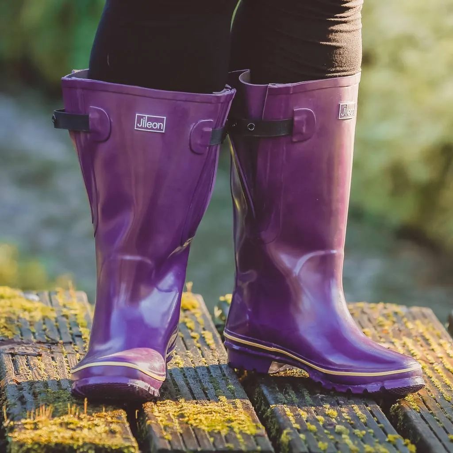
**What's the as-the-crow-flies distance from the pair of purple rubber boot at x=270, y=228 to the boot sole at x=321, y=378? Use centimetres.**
Approx. 18.3 centimetres.

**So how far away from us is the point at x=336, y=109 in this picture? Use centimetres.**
Approx. 135.9 centimetres.

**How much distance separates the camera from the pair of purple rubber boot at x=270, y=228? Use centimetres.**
Approx. 138.4 centimetres.

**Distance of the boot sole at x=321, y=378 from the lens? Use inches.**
Approx. 53.6 inches.

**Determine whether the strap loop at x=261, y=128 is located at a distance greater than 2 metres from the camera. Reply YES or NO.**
NO.

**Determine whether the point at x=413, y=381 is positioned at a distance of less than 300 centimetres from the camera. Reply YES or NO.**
YES.

